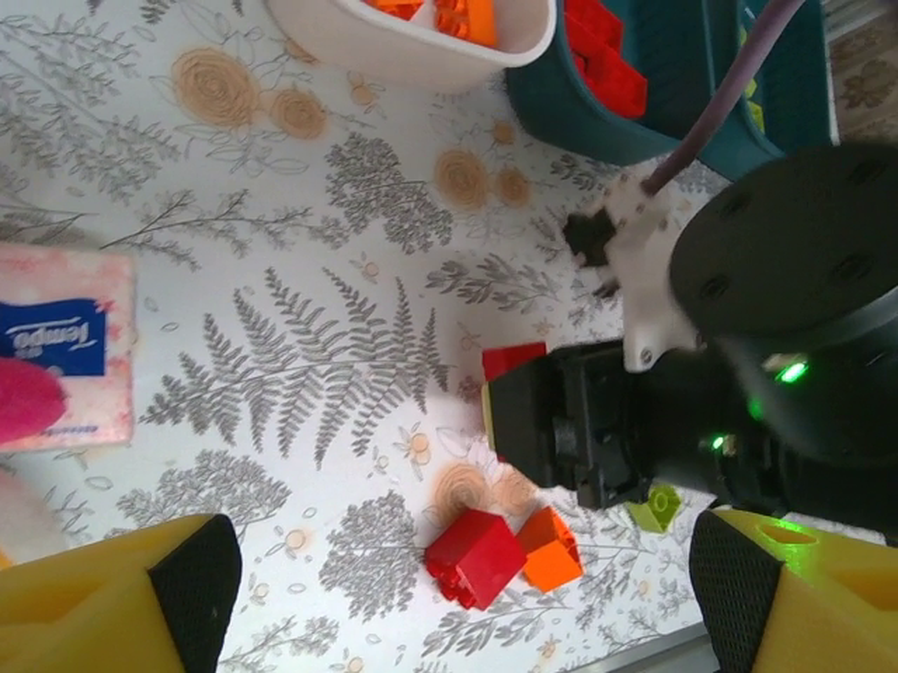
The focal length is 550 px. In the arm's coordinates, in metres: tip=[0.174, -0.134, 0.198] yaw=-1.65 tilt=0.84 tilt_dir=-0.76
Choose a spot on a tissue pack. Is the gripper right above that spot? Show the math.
Tissue pack: at (63, 345)
Going straight down, the gripper lands at: (221, 473)
Gap right in the picture ≈ -0.063 m
Gap up in the picture ≈ 0.050 m
Picture right, in the arm's axes = (cos(yaw), sin(yaw)) = (cos(-1.65), sin(-1.65)) = (-0.079, -0.997)
Picture up, in the arm's axes = (-sin(yaw), cos(yaw)) = (0.997, -0.079)
Move = gap right × picture right + gap up × picture up = -0.063 × (-0.079, -0.997) + 0.050 × (0.997, -0.079) = (0.055, 0.059) m
Target = tip + move = (0.174, -0.134) + (0.055, 0.059) = (0.229, -0.075) m
Length of the move = √(0.055² + 0.059²) = 0.081 m
Lined up (within 0.02 m)? 0.081 ≥ 0.02, so no
